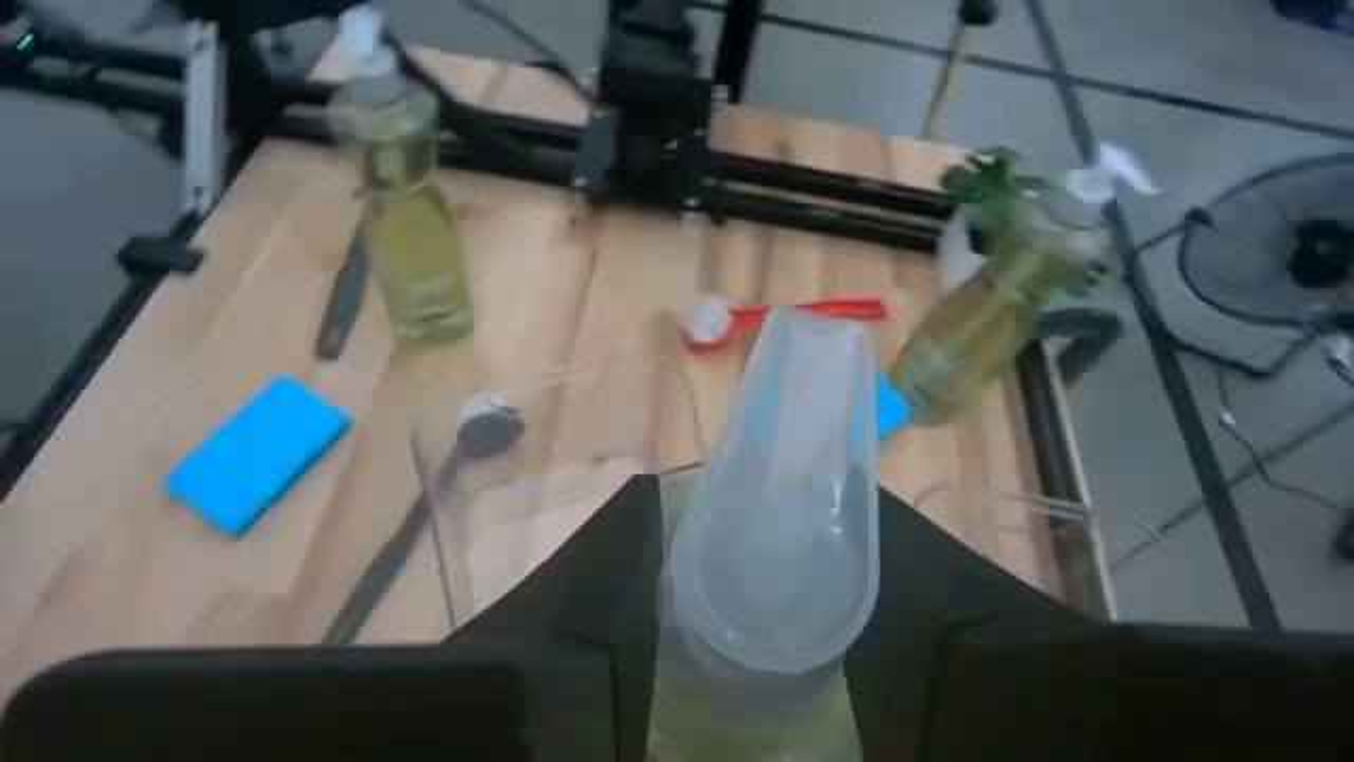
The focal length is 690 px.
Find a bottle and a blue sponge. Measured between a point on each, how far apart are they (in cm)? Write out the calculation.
Bottle: at (961, 350), depth: about 50.1 cm
Blue sponge: at (280, 432), depth: about 47.4 cm
Gap across the image: about 48.8 cm
Depth gap = 50.1 - 47.4 = 2.7 cm
Straight-line distance = sqrt(gap across the image^2 + depth gap^2) = sqrt(48.8^2 + 2.7^2) = 48.9 cm
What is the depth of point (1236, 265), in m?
1.753
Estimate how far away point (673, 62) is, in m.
0.553
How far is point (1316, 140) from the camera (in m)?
2.675
